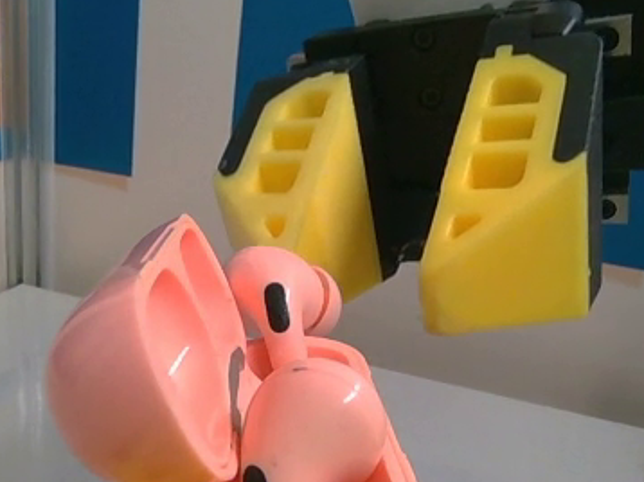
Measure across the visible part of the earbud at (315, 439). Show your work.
Actual size ≈ 1.5 cm
Opposite edges: (241, 439), (384, 439)
Size in the image = 384 - 241 = 143 px
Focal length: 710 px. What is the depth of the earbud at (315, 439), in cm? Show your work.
Distance from the camera = focal length × actual size / size in the image = 710 × 1.5 / 143 = 7.4 cm
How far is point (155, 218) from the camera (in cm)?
76.9
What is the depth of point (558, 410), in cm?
62.9
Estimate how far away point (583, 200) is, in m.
0.127
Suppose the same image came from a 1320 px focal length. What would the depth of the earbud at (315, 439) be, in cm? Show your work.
Distance from the camera = focal length × actual size / size in the image = 1320 × 1.5 / 143 = 13.8 cm
